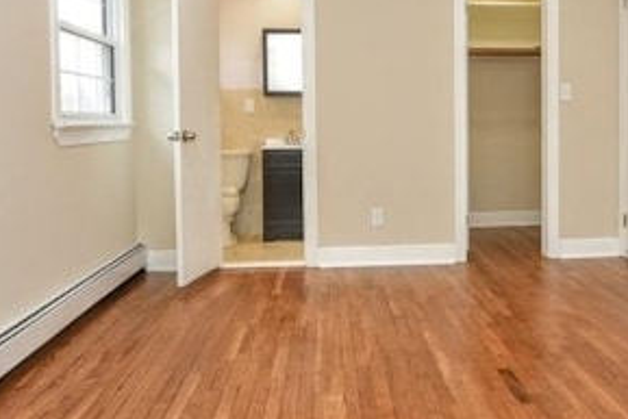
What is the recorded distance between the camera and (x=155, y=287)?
366 cm

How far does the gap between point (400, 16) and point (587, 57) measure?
1.36 m

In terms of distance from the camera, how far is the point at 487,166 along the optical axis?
5143 millimetres

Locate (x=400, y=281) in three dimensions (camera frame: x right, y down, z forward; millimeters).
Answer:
(551, 422, 3544)

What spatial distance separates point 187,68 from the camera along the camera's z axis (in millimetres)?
3472

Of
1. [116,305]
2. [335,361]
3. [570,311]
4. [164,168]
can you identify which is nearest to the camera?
[335,361]

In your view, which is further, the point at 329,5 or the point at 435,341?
the point at 329,5

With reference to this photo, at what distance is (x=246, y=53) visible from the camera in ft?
16.4

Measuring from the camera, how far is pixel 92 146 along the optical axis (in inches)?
129

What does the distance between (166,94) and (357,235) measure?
5.16 feet

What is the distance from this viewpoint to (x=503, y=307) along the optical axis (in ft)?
9.73

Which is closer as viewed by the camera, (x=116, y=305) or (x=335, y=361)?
(x=335, y=361)

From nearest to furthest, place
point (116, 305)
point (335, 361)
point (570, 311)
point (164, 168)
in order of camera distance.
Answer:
point (335, 361) → point (570, 311) → point (116, 305) → point (164, 168)

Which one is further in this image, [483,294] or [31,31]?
[483,294]

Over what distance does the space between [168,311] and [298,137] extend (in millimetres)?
2218

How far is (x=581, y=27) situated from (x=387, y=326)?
100 inches

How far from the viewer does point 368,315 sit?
116 inches

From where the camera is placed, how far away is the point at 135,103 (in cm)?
387

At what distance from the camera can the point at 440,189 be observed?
3893mm

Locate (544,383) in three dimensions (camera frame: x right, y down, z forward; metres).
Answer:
(0.85, 0.63, 2.09)

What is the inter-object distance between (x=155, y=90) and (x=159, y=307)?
4.77 ft

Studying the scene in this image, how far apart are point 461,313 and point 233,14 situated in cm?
336

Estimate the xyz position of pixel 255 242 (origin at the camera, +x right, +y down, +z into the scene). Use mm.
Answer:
(-438, 238, 4861)
